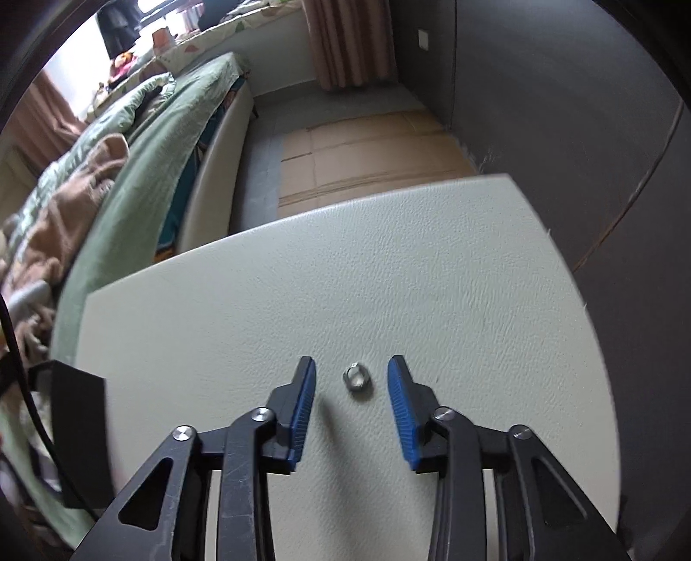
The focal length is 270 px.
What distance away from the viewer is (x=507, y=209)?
15.1 cm

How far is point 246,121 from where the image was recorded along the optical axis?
939 mm

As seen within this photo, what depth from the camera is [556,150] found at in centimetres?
37.5

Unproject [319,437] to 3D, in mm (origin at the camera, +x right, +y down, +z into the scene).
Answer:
(-15, 69, 117)

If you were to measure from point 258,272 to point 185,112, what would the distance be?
0.643 m

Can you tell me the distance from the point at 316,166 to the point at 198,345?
34.84 inches

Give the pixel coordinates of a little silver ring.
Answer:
(356, 378)

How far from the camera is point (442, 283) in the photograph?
0.457 feet

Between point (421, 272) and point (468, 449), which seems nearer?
point (468, 449)

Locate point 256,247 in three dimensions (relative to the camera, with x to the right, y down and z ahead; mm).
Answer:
(-63, -34, 172)

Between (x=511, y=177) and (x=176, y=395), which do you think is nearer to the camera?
(x=176, y=395)

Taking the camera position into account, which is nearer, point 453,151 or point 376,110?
point 453,151

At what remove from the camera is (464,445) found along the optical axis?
0.192 ft

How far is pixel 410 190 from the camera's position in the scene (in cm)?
17.0

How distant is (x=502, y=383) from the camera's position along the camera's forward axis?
0.112m

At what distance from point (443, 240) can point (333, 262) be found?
2.64 inches

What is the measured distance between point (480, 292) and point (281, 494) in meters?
0.151

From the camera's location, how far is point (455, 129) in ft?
2.634
